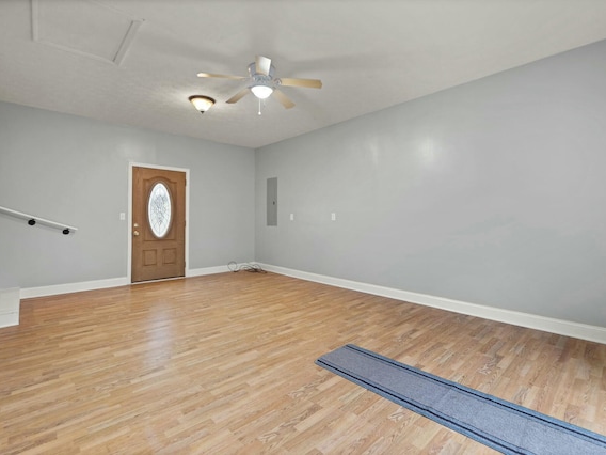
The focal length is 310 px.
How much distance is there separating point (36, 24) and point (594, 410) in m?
5.13

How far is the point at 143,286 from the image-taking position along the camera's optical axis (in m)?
5.45

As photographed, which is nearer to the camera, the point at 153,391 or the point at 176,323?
the point at 153,391

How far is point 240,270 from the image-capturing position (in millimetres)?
6961

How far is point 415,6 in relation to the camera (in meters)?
2.40

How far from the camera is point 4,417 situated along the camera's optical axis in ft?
6.32

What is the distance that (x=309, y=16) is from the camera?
2527 mm

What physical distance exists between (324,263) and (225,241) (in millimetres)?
2454

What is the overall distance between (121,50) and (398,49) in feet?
9.00

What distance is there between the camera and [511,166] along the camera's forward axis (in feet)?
11.2

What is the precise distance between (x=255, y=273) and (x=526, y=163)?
16.7ft

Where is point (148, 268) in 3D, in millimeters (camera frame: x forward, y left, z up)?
(5858, 2890, -772)

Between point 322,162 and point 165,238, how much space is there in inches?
133

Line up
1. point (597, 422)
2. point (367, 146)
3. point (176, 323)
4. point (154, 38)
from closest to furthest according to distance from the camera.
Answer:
point (597, 422), point (154, 38), point (176, 323), point (367, 146)

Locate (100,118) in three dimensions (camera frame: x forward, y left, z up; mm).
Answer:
(5166, 3326, 1803)

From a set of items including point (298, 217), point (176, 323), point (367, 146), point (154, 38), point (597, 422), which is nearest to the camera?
point (597, 422)

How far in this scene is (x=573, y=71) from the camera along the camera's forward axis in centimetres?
300

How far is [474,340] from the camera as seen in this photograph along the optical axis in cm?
300

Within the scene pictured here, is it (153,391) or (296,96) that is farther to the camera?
(296,96)

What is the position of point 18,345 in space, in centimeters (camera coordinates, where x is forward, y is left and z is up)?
(298, 268, -111)

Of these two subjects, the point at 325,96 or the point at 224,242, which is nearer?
the point at 325,96

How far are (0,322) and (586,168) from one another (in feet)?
20.8

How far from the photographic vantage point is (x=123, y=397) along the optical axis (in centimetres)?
212
